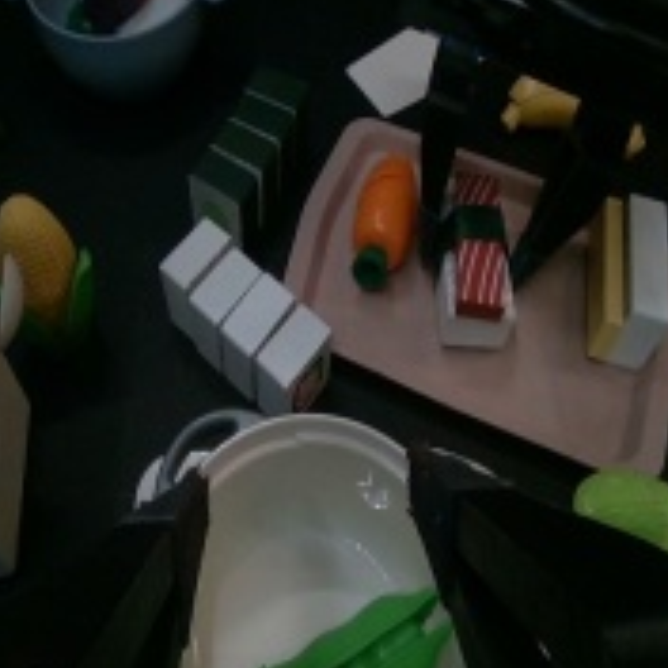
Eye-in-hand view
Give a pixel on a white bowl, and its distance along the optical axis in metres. x=267, y=529, 0.269 m
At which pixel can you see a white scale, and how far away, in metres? I don't see any white scale in this image.
